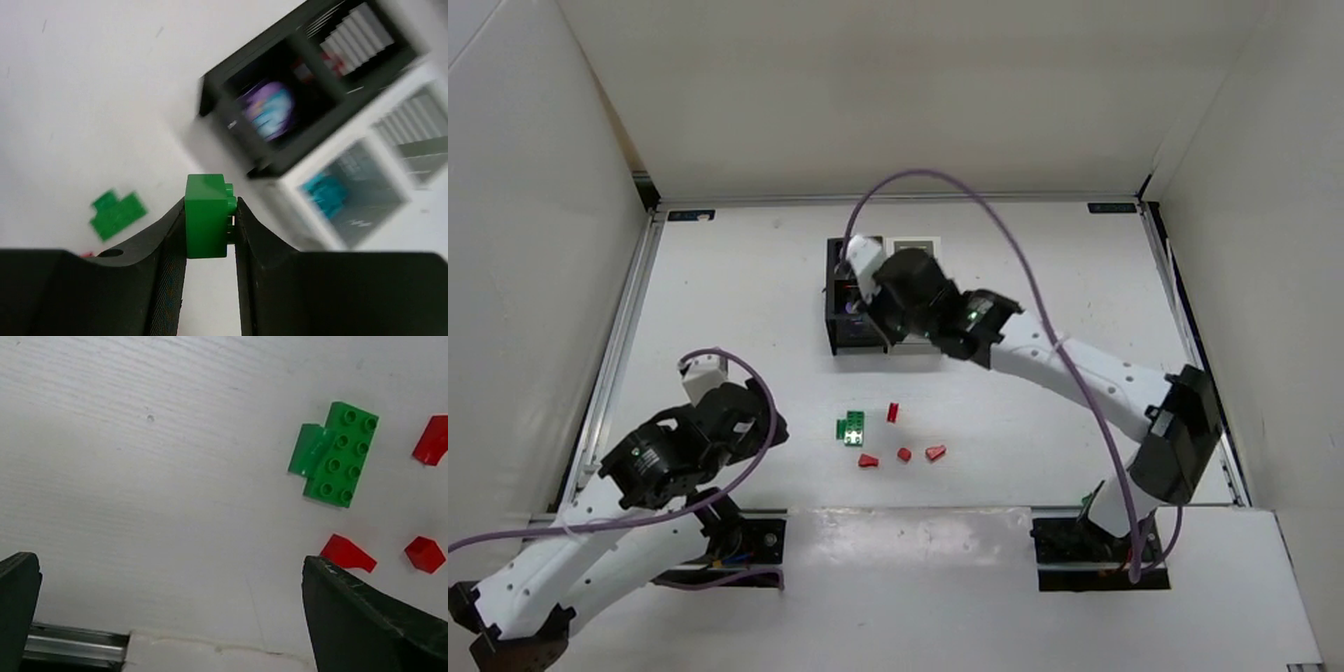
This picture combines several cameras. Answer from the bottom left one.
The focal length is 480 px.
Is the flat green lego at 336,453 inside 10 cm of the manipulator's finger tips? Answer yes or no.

No

